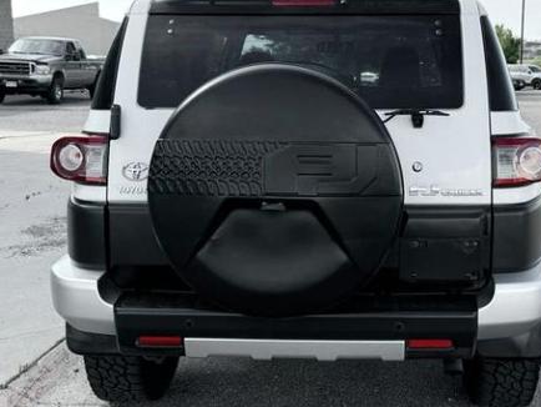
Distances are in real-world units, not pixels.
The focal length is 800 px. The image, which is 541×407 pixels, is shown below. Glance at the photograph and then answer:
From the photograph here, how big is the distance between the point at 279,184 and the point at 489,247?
84cm

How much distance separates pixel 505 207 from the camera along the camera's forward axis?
2905 mm

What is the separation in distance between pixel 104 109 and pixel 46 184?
6845mm

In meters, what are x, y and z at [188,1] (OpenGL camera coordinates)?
(-0.32, 0.80, -3.17)

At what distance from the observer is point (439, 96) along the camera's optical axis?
3006mm

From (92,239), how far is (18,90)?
71.0 ft

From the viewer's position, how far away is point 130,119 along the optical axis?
10.2 ft

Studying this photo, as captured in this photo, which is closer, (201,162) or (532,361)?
(201,162)

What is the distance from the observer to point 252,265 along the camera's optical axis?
2.75 m

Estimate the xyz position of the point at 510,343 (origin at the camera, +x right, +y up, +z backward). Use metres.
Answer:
(0.89, -0.52, -2.93)

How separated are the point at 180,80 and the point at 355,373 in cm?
187

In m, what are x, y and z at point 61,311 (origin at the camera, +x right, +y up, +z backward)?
(-0.78, -0.40, -3.12)

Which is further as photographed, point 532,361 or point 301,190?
point 532,361

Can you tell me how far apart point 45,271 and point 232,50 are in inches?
130

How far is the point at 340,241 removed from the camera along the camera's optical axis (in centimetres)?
271

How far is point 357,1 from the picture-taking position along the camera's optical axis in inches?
123

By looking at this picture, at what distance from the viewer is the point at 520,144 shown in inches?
115

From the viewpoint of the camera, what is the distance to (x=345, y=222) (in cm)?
270

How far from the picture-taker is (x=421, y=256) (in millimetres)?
2903

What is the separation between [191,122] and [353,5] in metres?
0.86
